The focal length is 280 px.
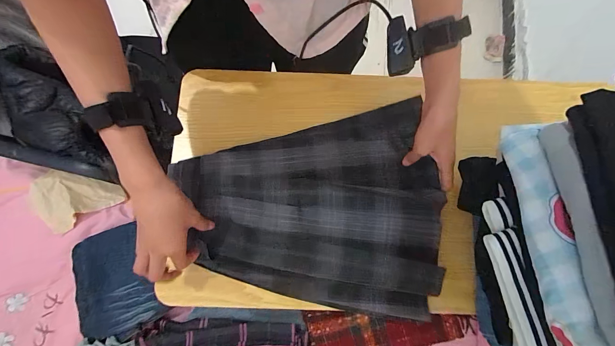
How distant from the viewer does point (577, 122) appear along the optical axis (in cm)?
26.5

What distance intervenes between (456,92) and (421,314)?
311mm

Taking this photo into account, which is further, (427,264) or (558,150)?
(427,264)

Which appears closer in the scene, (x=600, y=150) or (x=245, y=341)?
(x=600, y=150)

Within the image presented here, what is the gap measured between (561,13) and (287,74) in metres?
1.345

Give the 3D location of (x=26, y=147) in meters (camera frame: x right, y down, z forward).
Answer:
(-0.663, -0.060, 0.657)

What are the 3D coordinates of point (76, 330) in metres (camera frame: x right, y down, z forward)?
(-0.573, 0.389, 0.691)

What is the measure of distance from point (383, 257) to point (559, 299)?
20.8 cm

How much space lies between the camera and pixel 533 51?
1258mm

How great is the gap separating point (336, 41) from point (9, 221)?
3.382ft

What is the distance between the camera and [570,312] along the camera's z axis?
0.803ft

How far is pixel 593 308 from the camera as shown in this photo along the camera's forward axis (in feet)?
0.791

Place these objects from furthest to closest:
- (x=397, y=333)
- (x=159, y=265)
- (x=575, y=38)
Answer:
(x=575, y=38), (x=397, y=333), (x=159, y=265)

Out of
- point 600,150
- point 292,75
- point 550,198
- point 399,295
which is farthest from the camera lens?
point 292,75

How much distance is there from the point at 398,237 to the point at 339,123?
0.210 m

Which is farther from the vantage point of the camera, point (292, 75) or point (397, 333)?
point (397, 333)

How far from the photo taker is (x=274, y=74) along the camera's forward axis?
1.700 ft

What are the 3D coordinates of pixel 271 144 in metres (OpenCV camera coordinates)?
(-0.058, -0.047, 0.458)

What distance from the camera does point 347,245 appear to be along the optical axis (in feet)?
1.425

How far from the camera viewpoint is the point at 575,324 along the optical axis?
0.240 meters

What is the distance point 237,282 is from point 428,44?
1.416ft

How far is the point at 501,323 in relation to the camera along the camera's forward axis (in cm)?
36.7

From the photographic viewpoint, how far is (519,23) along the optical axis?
1.344 metres
